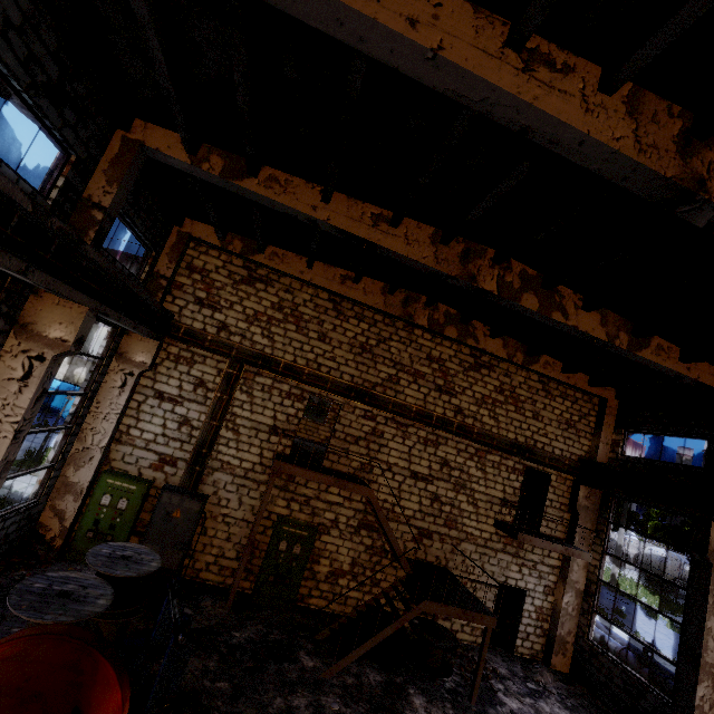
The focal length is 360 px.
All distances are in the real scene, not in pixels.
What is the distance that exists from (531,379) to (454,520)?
6250 mm

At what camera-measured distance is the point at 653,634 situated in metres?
22.0

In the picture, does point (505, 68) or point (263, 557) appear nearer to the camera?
point (505, 68)

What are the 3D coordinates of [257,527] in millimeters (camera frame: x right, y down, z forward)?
(-2869, 4888, 10258)

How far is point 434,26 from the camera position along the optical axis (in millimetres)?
4035

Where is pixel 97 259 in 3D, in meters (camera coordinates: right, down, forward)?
(-4.90, -1.84, 6.74)

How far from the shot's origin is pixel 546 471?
14.0 meters

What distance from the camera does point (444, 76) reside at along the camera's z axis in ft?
13.9

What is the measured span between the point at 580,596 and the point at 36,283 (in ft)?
60.5

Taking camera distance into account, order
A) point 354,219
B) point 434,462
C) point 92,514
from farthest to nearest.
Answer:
1. point 434,462
2. point 92,514
3. point 354,219

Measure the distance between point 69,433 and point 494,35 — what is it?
12.7 m

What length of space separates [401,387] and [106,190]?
9.99 m

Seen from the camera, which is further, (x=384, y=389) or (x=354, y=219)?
(x=384, y=389)

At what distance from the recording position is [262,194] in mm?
7996

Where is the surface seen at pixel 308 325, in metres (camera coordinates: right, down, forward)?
(-1.72, -1.13, 12.63)

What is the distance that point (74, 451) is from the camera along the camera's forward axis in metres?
10.3

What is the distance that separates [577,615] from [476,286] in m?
13.1

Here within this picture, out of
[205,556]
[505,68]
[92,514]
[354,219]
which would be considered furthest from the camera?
[205,556]

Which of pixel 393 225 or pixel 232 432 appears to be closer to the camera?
pixel 393 225

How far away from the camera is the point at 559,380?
1431 cm

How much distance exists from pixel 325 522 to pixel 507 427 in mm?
7672

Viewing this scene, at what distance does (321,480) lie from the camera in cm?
1073

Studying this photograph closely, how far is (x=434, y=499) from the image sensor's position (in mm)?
12898
